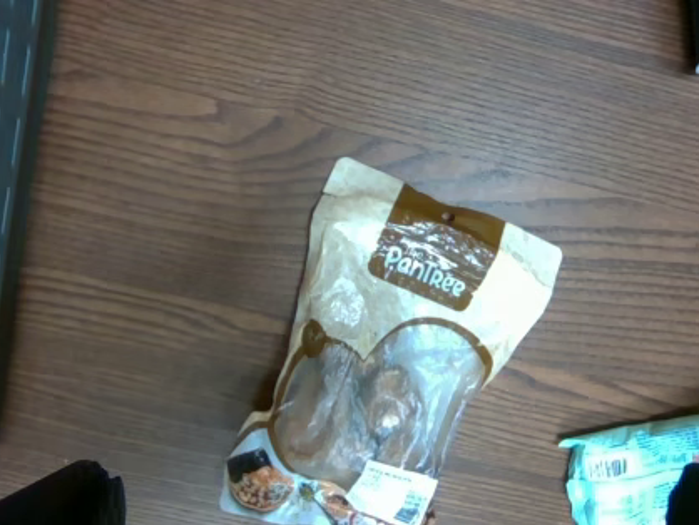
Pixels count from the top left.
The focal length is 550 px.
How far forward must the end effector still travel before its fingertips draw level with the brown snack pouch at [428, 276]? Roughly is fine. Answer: Around 9 inches.
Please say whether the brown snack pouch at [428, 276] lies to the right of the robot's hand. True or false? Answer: True.
